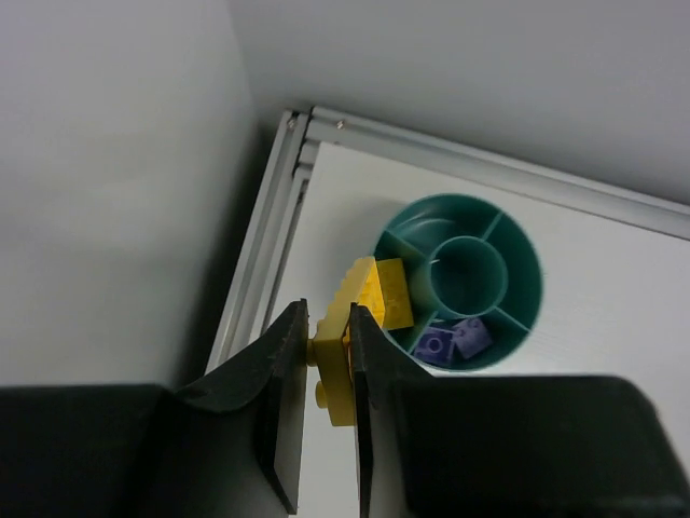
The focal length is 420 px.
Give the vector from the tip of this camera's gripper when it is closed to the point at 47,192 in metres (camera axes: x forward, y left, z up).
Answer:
(0.060, 0.144, 0.052)

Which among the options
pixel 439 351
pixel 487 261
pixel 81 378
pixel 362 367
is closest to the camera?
pixel 362 367

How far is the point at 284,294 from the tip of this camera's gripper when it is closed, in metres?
0.283

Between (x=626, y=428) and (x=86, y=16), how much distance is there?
0.264 m

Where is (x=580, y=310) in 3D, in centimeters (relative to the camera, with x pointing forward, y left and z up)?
(44.7, -24.7, -5.4)

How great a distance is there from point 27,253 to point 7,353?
0.052 m

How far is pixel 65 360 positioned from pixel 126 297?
69mm

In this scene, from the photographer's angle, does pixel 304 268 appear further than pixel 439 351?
Yes

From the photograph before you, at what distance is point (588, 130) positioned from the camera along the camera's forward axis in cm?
42.9

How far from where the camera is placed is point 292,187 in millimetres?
464

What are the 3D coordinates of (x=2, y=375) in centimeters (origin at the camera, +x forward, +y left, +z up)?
(20.9, 17.3, -5.8)

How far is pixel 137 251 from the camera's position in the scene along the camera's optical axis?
0.317 m

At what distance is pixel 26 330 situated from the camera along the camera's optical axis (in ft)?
0.716

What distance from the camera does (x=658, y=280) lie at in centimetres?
46.1

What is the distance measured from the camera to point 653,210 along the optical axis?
19.26 inches

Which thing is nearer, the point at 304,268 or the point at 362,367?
the point at 362,367

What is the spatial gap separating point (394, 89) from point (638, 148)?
26.3 centimetres

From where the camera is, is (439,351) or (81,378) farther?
(439,351)

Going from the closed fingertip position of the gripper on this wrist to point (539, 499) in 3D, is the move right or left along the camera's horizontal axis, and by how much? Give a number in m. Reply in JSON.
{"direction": "right", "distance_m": 0.020}

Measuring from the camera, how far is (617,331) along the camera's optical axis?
0.446 meters

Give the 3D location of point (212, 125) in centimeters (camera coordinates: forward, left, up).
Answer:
(40.7, 13.2, 12.9)

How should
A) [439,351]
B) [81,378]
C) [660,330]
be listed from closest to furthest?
[81,378], [439,351], [660,330]

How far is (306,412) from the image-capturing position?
40.7 cm

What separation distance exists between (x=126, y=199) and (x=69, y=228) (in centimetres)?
5.6

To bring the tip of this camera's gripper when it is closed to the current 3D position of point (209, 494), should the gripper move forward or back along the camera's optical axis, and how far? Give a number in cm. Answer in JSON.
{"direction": "back", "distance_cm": 10.0}

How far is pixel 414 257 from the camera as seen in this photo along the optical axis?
0.360m

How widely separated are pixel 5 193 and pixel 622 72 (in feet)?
1.412
